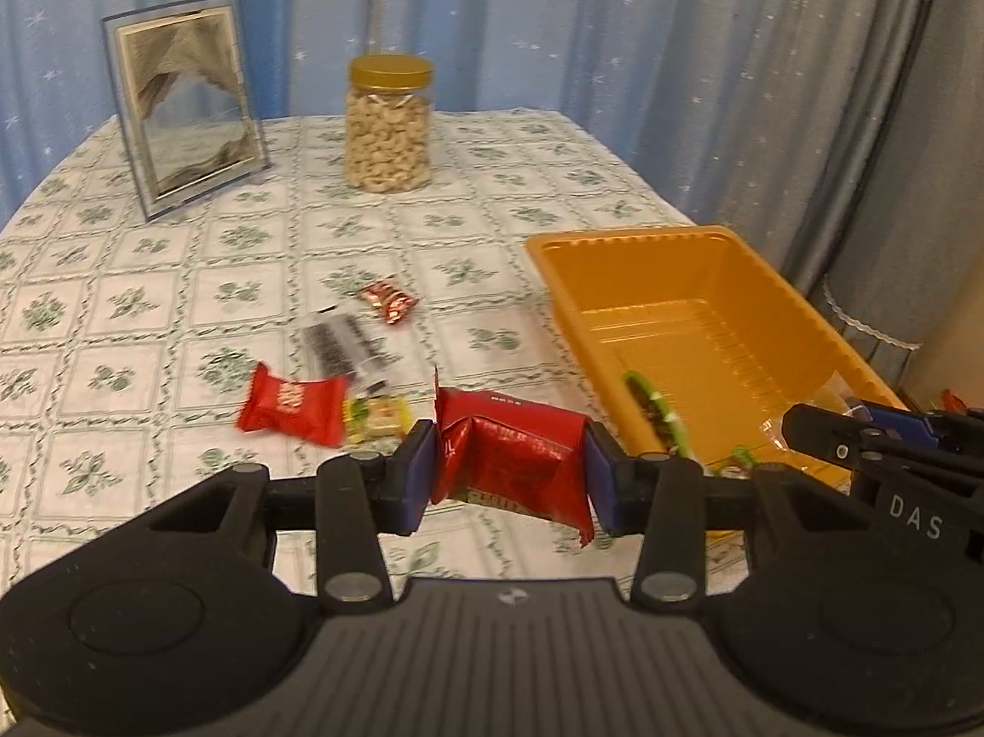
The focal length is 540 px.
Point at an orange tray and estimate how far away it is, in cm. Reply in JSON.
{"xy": [677, 308], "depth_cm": 47.8}
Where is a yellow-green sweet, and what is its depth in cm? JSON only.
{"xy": [376, 416], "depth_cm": 32.3}
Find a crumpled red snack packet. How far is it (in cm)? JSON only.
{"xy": [515, 459], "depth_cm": 13.8}
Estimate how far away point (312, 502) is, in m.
0.09
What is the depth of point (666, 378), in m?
0.41
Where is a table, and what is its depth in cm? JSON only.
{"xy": [166, 294], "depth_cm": 39.2}
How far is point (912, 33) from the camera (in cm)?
91.7
